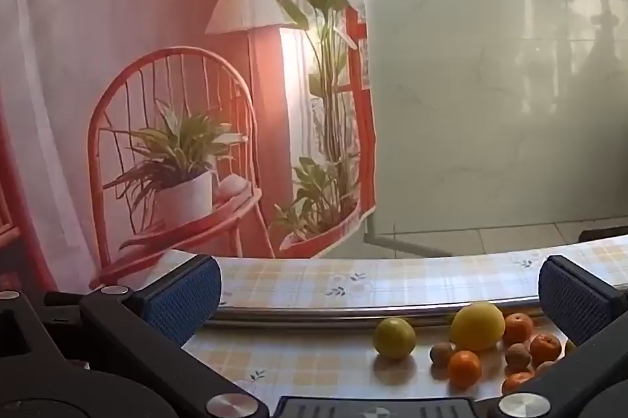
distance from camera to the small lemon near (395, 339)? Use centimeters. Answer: Approximately 51.2 centimeters.
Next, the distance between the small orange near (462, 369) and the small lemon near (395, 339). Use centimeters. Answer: They're about 8.2 centimeters apart.
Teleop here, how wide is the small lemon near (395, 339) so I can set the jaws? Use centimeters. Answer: It's about 4.5 centimeters across.
